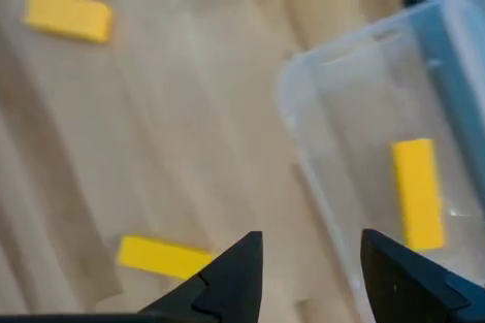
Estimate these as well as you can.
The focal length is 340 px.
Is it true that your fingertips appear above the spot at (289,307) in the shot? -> Yes.
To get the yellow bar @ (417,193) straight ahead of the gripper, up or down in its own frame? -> Move down.
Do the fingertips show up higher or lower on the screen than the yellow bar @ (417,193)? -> The fingertips are lower in the shot.
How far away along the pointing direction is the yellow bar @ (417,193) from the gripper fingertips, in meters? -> Something like 0.157 meters.
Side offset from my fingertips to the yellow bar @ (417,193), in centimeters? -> Probably 9.8 centimeters right.
